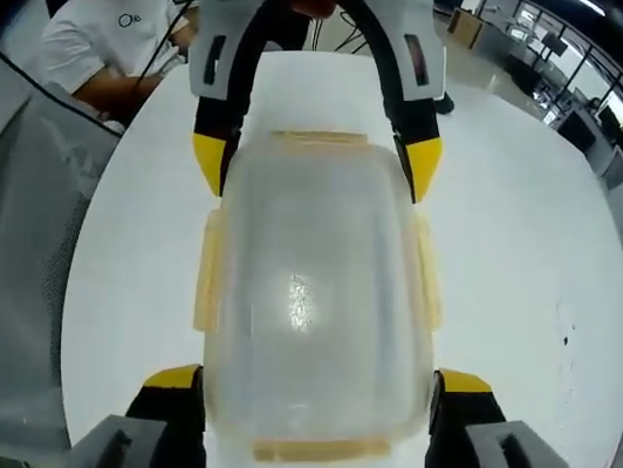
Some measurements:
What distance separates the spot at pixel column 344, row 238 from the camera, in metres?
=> 0.160 meters from the camera.
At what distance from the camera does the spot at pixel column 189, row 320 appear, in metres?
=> Approximately 0.166 meters.
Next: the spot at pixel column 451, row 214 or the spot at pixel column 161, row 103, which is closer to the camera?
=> The spot at pixel column 451, row 214 is nearer.
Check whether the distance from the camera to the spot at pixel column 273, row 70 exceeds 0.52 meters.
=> no
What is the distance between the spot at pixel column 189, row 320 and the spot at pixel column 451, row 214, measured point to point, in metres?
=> Just about 0.258 meters.
